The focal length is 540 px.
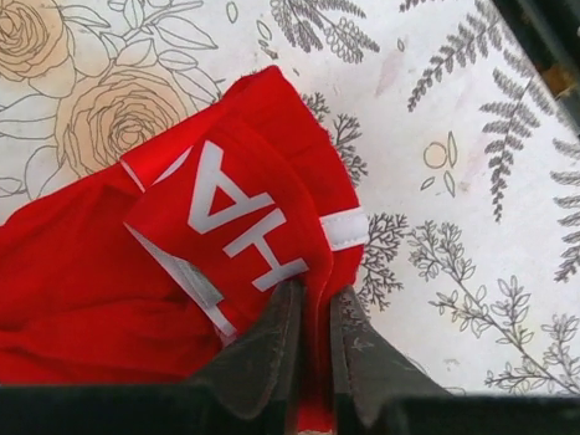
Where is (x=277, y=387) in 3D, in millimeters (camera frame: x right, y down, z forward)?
(-2, 25, 77)

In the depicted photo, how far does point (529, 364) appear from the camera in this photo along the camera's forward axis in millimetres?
166

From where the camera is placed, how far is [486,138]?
15.7 centimetres

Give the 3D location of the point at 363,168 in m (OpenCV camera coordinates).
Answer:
(0.022, -0.015, 0.159)

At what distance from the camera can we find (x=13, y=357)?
6.04 inches

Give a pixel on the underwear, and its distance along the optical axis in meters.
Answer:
[68, 287], 0.154 meters

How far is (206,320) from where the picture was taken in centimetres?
15.3

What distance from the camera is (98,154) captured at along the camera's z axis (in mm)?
160

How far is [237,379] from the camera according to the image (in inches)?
3.17

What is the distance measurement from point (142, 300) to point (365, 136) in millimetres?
80

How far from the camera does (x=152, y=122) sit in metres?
0.16

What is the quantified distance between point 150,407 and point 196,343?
125 mm

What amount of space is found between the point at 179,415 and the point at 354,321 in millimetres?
81

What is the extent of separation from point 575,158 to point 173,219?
0.391 feet

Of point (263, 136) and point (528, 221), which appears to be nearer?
point (263, 136)

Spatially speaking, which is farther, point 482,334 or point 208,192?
point 482,334

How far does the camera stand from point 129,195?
0.506 feet
